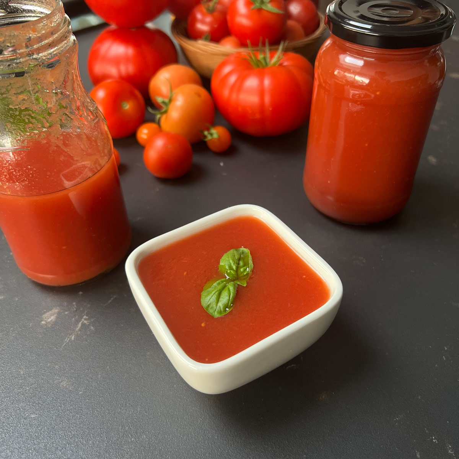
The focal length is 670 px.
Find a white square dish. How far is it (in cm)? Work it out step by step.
Location: (263, 347)
Endpoints: (138, 305), (335, 314)
Span in the image = √((335 − 138)² + (314 − 305)²) = 197 px
Real span ≈ 10.7 cm
Depth = focal length × real span / span in the image = 670 × 10.7 / 197 = 36.4 cm
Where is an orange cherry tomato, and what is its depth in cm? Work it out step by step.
Location: (187, 112)
Endpoints: (153, 138), (205, 89)
Span in the image = √((205 − 153)² + (138 − 89)²) = 71 px
Real span ≈ 5.5 cm
Depth = focal length × real span / span in the image = 670 × 5.5 / 71 = 51.9 cm
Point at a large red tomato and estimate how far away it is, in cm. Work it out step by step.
Location: (264, 91)
Endpoints: (211, 89), (311, 94)
Span in the image = √((311 − 211)² + (94 − 89)²) = 100 px
Real span ≈ 7.7 cm
Depth = focal length × real span / span in the image = 670 × 7.7 / 100 = 51.6 cm
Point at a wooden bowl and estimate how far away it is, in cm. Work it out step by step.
Location: (218, 52)
Endpoints: (182, 50), (319, 43)
Span in the image = √((319 − 182)² + (50 − 43)²) = 137 px
Real span ≈ 11.7 cm
Depth = focal length × real span / span in the image = 670 × 11.7 / 137 = 57.2 cm
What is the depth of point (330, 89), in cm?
41.9
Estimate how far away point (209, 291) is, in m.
0.38
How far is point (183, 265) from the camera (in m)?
0.40
